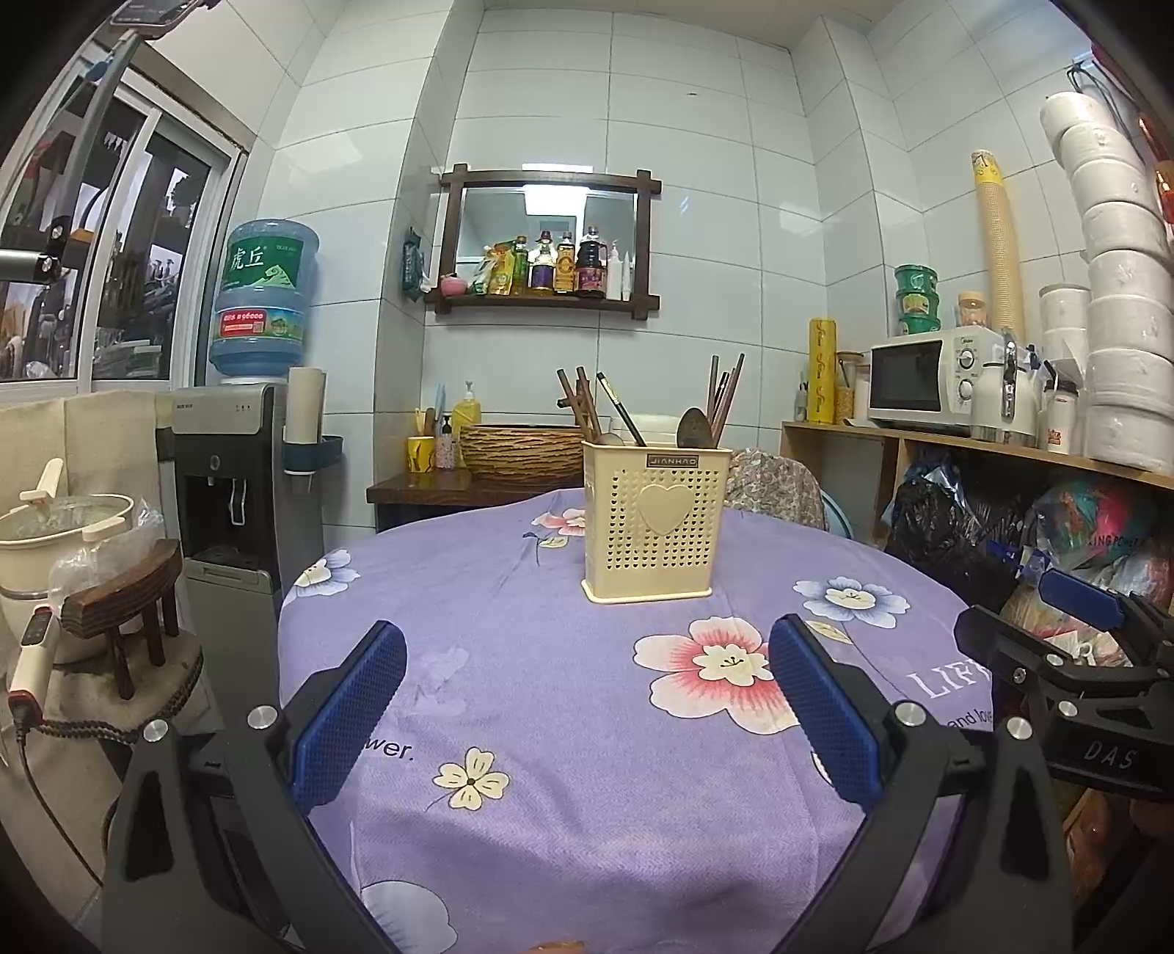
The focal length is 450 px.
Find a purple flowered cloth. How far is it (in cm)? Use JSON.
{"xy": [613, 780], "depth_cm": 20.4}
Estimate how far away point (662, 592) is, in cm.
45.1
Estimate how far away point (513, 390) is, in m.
1.464
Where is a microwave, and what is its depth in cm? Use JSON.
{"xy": [923, 376], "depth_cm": 91.4}
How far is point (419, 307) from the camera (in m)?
1.309
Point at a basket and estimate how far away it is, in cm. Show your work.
Location: (654, 501)
Edges: (585, 522), (718, 529)
Span in pixels = sqrt((718 - 585)^2 + (529 - 522)^2) = 133 px
True span: about 13.7 cm
Distance = focal length * true span / span in pixels = 450 * 13.7 / 133 = 46.4 cm
